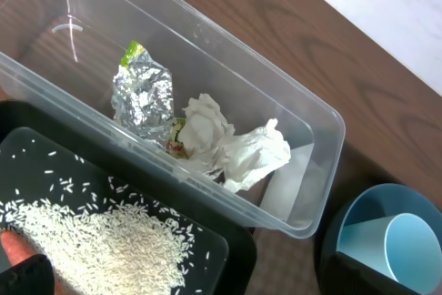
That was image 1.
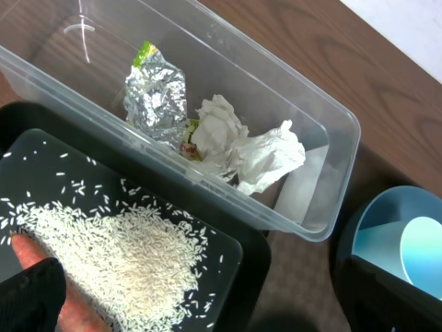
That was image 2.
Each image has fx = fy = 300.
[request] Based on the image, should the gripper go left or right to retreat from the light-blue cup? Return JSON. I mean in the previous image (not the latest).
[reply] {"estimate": "left"}
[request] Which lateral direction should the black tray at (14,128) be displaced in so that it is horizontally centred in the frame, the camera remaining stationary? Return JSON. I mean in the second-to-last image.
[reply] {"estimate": "right"}
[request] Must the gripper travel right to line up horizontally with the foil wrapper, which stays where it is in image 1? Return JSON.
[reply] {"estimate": false}
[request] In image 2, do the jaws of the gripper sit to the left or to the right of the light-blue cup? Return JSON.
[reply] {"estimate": "left"}
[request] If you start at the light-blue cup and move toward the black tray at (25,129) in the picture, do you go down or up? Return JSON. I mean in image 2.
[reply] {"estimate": "up"}
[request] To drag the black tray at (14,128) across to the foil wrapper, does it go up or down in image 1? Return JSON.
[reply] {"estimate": "up"}
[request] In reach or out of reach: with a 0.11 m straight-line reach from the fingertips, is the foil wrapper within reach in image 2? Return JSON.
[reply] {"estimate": false}
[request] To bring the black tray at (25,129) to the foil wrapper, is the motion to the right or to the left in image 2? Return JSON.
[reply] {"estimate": "right"}
